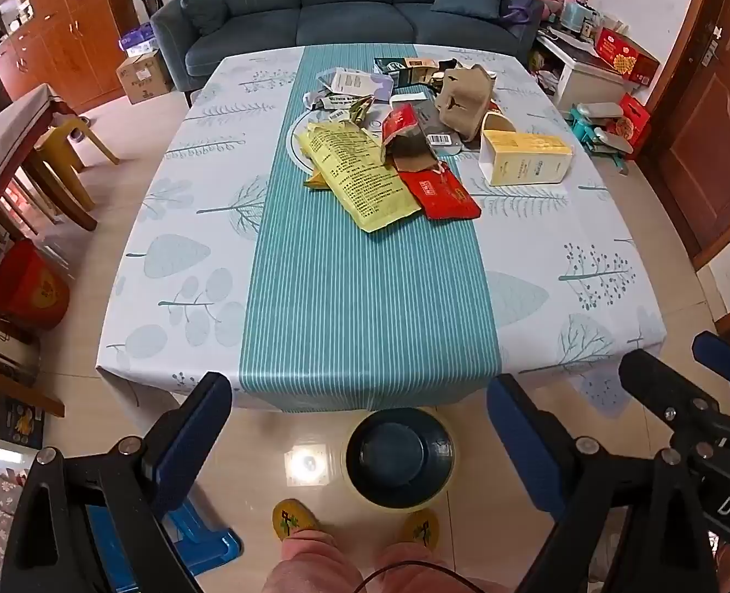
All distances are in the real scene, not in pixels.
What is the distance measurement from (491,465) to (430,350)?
0.736 meters

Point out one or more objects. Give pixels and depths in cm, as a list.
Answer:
- blue sofa [353,0]: 142.2 cm
- table [195,263]: 31.8 cm
- torn red carton [403,132]: 29.8 cm
- brown paper bag [465,96]: 33.8 cm
- red packet [446,192]: 33.1 cm
- bin [397,460]: 82.7 cm

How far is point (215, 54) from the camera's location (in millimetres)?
1205

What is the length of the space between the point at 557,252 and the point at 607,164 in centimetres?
164.7

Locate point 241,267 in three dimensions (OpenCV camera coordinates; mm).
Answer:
(-121, -28, 317)

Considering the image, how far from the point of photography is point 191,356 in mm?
275

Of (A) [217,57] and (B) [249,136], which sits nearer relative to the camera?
(B) [249,136]

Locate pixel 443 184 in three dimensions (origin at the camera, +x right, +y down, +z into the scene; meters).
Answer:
(0.084, -0.118, 0.338)

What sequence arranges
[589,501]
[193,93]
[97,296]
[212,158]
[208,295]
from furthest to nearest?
[193,93] → [97,296] → [212,158] → [208,295] → [589,501]

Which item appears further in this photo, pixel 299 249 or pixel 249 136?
pixel 249 136

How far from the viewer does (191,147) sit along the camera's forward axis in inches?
15.88

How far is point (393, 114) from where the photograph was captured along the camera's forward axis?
0.346 meters

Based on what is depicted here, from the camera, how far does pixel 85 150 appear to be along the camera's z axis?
4.613ft

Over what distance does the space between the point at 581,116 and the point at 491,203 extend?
158.7 centimetres

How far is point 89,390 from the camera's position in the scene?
0.851 m

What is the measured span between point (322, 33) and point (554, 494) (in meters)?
1.751

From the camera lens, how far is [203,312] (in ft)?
0.968

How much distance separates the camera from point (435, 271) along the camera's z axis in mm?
316
